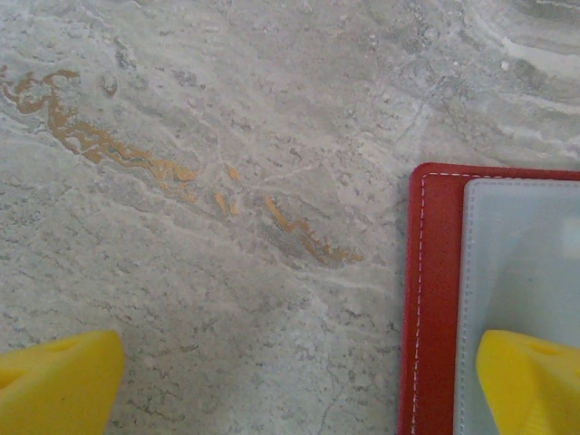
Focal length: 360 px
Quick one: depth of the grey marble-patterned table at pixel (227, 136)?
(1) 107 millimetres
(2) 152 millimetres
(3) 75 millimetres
(1) 107 millimetres
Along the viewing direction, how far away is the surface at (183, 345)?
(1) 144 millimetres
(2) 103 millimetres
(2) 103 millimetres
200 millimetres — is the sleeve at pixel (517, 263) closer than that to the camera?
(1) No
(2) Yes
(2) Yes
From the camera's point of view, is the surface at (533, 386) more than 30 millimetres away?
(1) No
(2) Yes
(2) Yes
